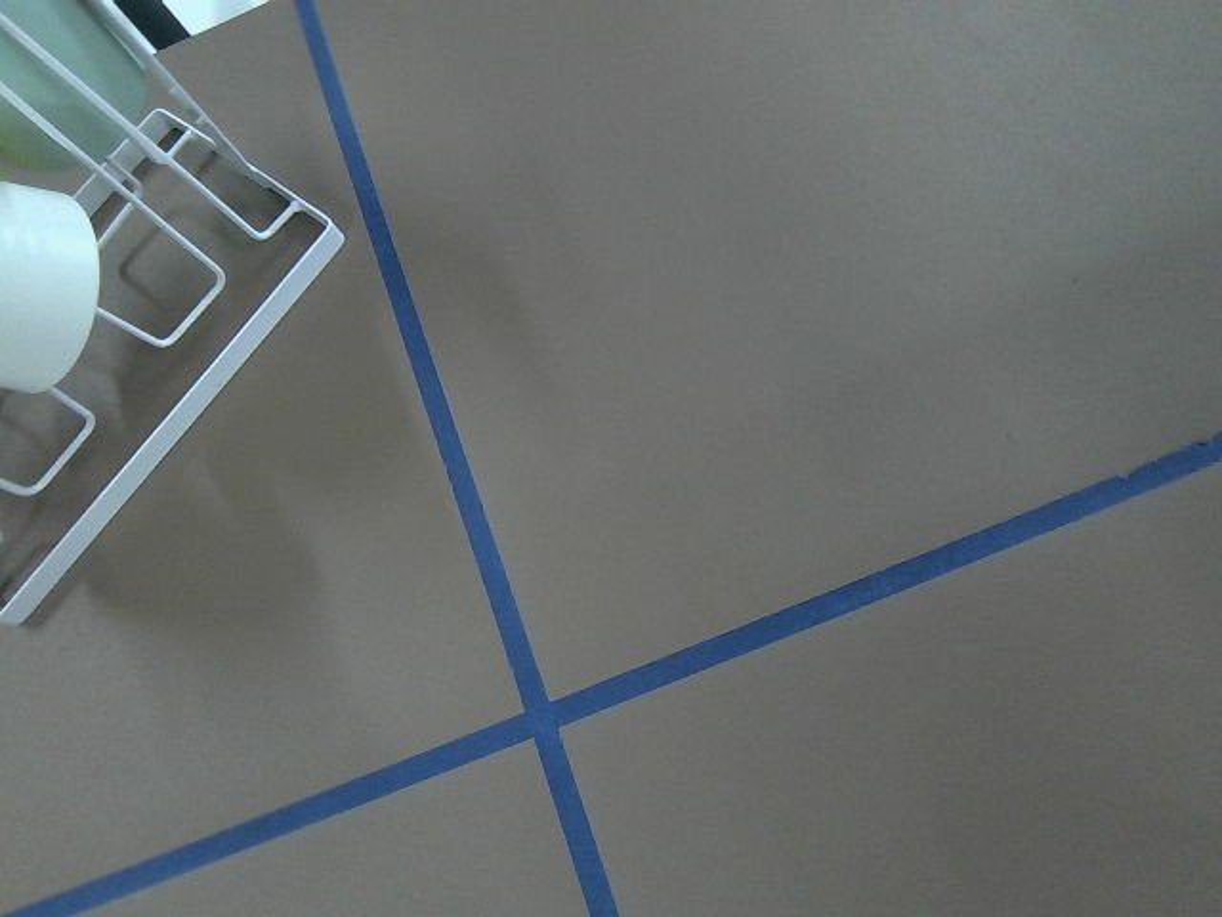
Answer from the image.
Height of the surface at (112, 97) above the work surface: 0.094 metres
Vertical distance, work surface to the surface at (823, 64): 0.000 metres
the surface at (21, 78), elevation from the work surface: 0.126 metres
